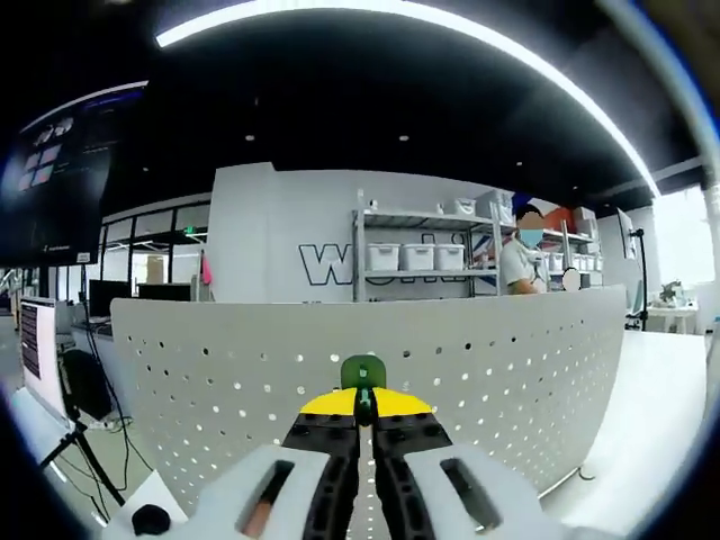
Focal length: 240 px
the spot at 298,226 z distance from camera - 2.7 metres
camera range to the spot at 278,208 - 2.6 metres
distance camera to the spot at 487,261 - 2.7 metres
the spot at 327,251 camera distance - 2.7 metres
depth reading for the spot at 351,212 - 2.7 metres
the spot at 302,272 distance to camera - 2.6 metres
